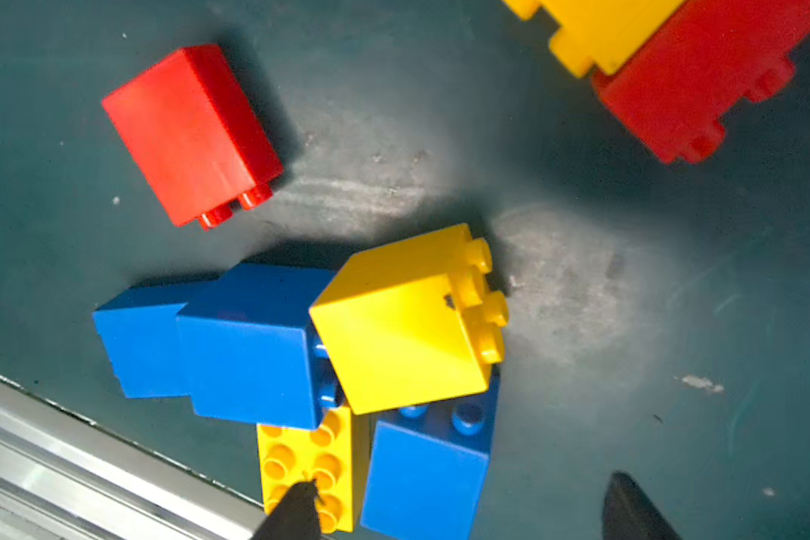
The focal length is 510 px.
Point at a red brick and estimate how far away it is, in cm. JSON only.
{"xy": [192, 135], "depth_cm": 13.9}
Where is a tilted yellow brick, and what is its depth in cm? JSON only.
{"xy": [404, 320], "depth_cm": 12.6}
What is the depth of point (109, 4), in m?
0.146
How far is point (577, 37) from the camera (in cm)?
10.1
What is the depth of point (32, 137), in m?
0.165
